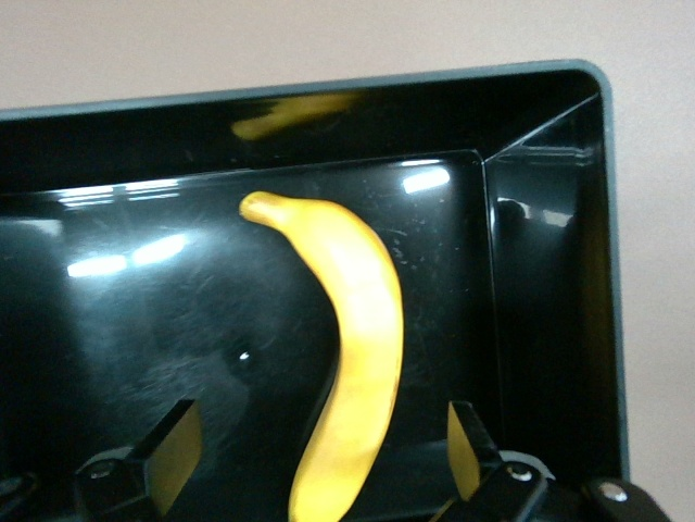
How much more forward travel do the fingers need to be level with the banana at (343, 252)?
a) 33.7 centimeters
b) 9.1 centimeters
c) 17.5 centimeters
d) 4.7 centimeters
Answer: d) 4.7 centimeters
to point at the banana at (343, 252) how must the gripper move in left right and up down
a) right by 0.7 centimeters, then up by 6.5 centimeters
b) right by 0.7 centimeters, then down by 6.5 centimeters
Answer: a) right by 0.7 centimeters, then up by 6.5 centimeters
